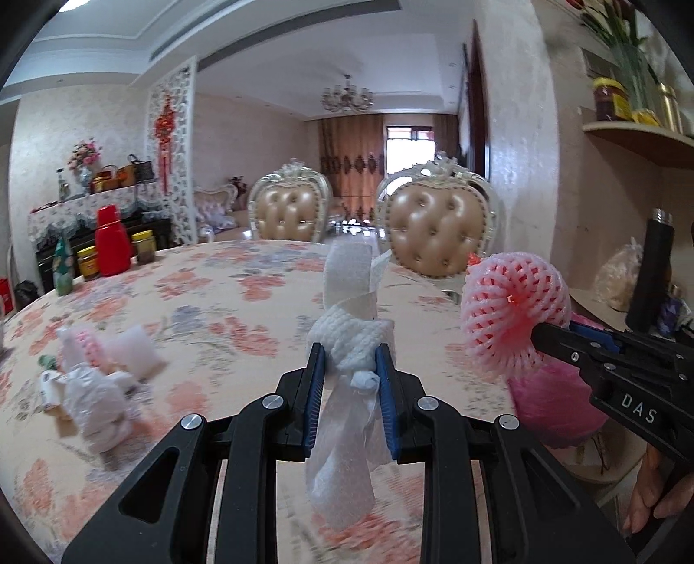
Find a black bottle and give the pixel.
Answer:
[651, 278]

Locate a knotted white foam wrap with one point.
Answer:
(349,334)

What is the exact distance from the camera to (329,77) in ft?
10.318

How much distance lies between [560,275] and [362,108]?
4218 millimetres

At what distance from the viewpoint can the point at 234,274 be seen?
0.621m

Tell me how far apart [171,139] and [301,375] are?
296.7cm

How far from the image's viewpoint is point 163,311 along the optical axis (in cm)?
42.7

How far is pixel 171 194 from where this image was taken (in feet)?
7.150

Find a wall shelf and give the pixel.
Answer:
(642,139)

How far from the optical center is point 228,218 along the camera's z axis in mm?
3117

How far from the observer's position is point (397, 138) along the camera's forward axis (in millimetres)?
4862

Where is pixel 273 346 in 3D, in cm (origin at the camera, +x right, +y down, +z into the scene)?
(-10.2, 8.0, 34.2)

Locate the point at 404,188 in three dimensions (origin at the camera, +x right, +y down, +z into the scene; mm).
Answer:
(231, -416, 1076)

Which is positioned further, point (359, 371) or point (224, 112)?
point (224, 112)

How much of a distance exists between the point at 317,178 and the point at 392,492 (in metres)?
1.393

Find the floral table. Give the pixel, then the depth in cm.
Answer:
(243, 304), 46.6 cm

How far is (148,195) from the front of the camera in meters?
2.076

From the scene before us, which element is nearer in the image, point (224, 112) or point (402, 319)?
point (402, 319)

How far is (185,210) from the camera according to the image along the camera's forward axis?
85.84 inches

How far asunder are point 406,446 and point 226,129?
4.449 meters

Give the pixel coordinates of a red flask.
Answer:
(112,247)

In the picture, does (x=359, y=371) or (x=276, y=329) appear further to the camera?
(x=276, y=329)
